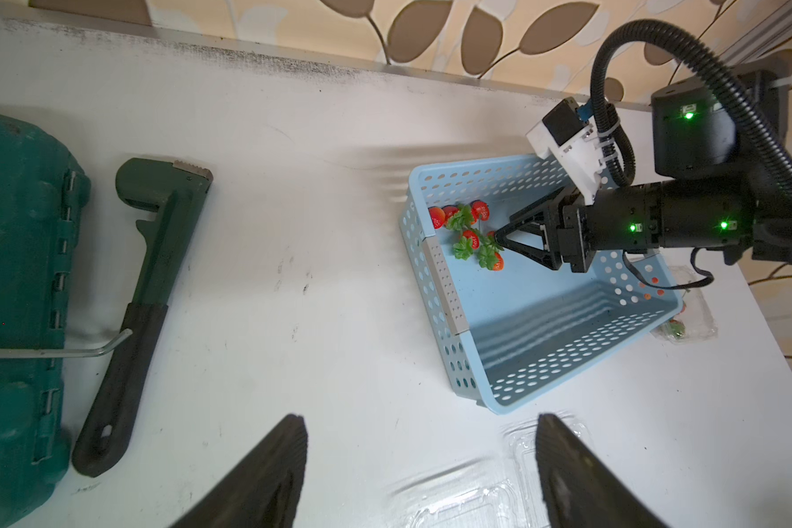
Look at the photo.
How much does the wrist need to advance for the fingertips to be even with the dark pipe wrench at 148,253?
Only counting the approach direction, the dark pipe wrench at 148,253 is forward of the fingertip plane by 6.0 in.

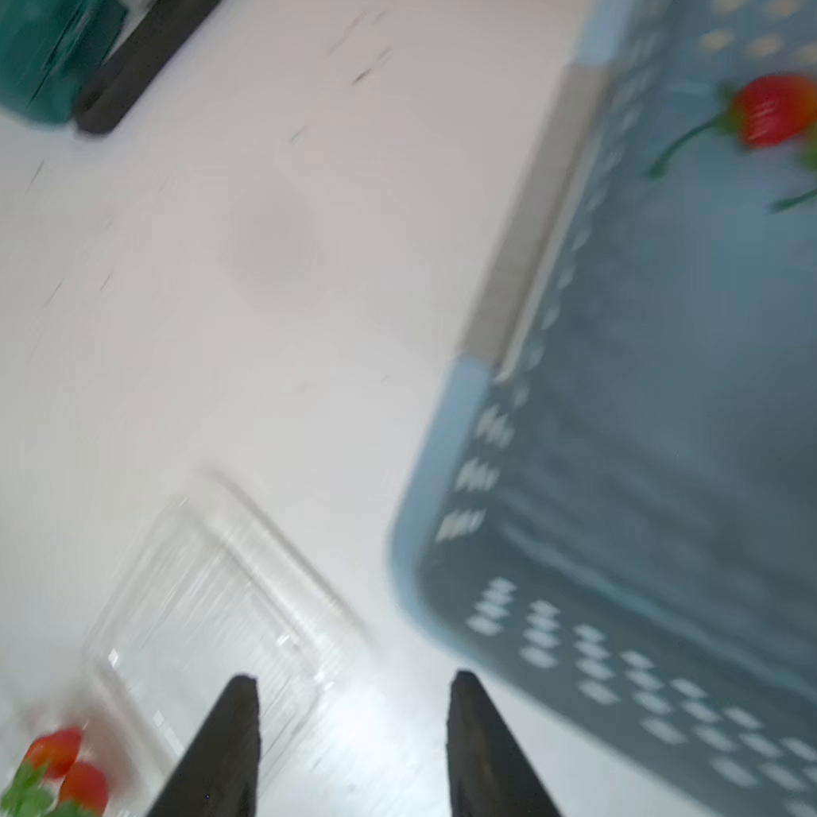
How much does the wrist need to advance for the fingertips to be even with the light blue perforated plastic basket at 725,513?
Only counting the approach direction, the light blue perforated plastic basket at 725,513 is forward of the fingertip plane by 3.4 in.

